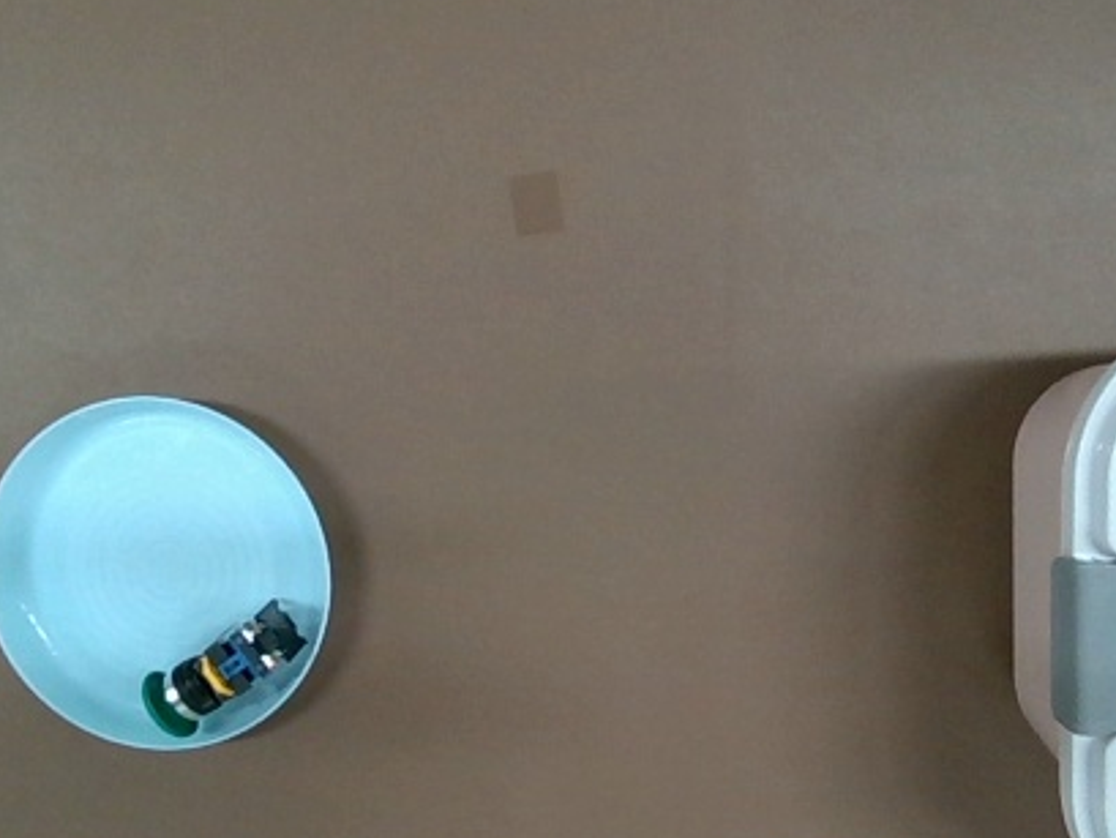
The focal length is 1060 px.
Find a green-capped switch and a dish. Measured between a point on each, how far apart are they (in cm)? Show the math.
Green-capped switch: at (227, 667), depth ≈ 52.3 cm
Dish: at (113, 509), depth ≈ 55.6 cm
Offset in the image plane ≈ 10.5 cm
Depth offset = 55.6 - 52.3 = 3.3 cm
Straight-line distance = √(offset in the image plane² + depth offset²) = √(10.5² + 3.3²) = 11.0 cm
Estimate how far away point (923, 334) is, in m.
0.518
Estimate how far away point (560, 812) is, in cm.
56.2
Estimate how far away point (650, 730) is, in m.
0.553
